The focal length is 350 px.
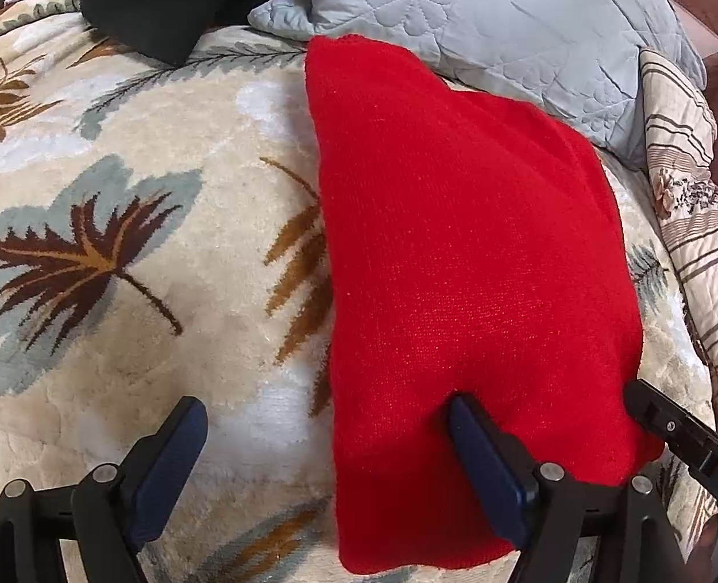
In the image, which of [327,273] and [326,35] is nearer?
[327,273]

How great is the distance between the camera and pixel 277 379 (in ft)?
0.445

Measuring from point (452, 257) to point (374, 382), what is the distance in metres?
0.049

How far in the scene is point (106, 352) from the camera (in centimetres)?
11.6

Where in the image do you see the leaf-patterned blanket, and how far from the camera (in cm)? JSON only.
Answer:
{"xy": [114, 216], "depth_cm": 14.4}

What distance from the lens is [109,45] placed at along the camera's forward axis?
8.43 inches

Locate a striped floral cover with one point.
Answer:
(717, 244)

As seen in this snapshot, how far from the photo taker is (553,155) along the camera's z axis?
0.591ft

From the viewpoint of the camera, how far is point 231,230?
15.9cm

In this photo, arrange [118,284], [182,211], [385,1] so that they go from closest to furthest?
[118,284] → [182,211] → [385,1]

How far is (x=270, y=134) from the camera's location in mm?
195

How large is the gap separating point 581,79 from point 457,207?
1.082 ft

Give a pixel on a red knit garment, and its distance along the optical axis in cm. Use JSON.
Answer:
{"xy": [459, 273], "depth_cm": 11.6}

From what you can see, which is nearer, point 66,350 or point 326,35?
point 66,350

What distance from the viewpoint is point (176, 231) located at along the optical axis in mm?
150

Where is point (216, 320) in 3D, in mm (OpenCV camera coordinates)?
(-59, 12, 138)

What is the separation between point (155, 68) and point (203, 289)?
0.209 meters

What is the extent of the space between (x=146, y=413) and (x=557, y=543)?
0.136m

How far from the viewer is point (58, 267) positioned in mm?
123

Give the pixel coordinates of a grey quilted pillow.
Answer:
(487,15)

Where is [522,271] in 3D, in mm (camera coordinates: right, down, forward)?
(61, -8, 122)
